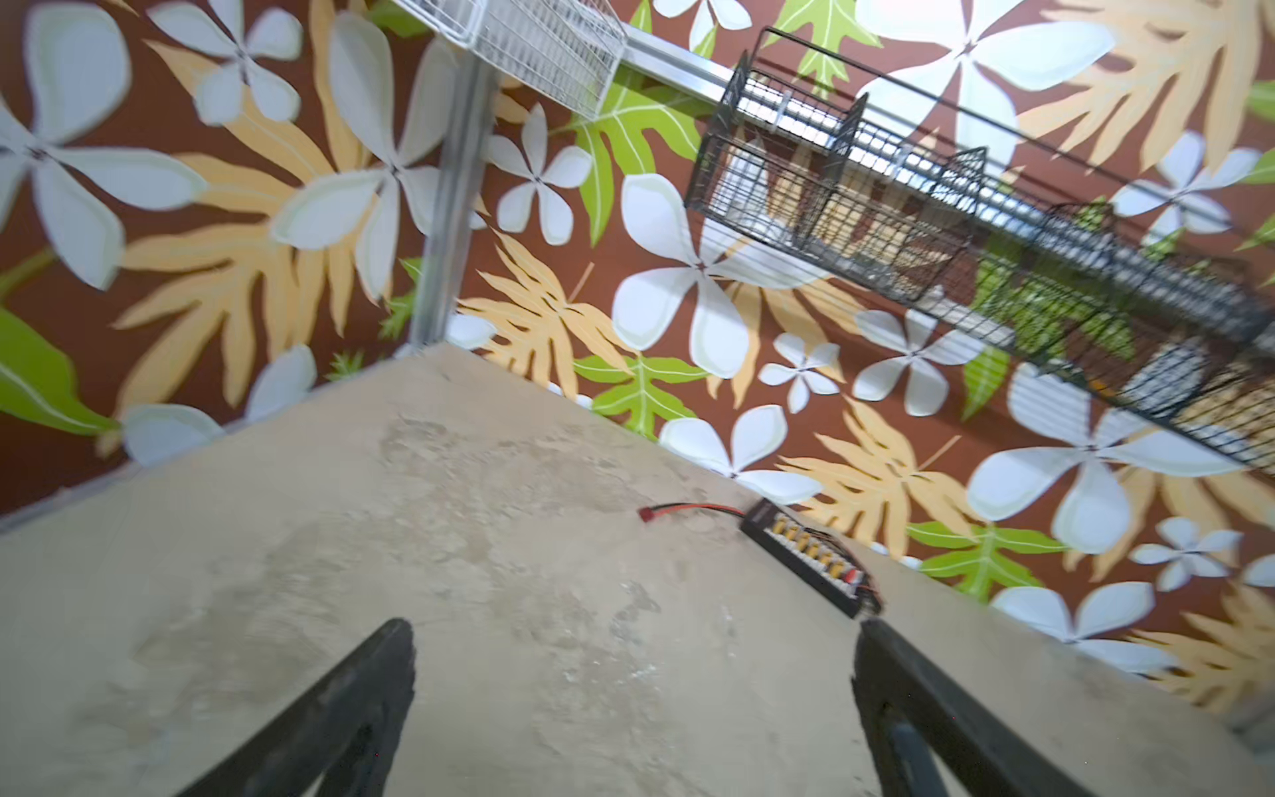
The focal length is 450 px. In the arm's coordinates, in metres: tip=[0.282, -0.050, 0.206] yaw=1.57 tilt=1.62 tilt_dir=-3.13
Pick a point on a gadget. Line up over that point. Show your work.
Gadget: pixel (807, 562)
Where the gripper would land: below the picture
Gap right in the picture ~ 0.270 m
Gap up in the picture ~ 0.299 m
Picture right, in the arm's axes = (cos(yaw), sin(yaw)) = (cos(1.57), sin(1.57)) = (0.001, 1.000)
Picture up, in the arm's axes = (-sin(yaw), cos(yaw)) = (-1.000, 0.001)
Move = gap right * picture right + gap up * picture up = 0.270 * (0.001, 1.000) + 0.299 * (-1.000, 0.001) = (-0.299, 0.270) m
Target = tip + move = (0.282, -0.050) + (-0.299, 0.270) = (-0.017, 0.220) m
Length of the move = sqrt((-0.299)**2 + 0.270**2) = 0.403 m
Lined up before the move (within 0.02 m)? 0.403 >= 0.02, so no
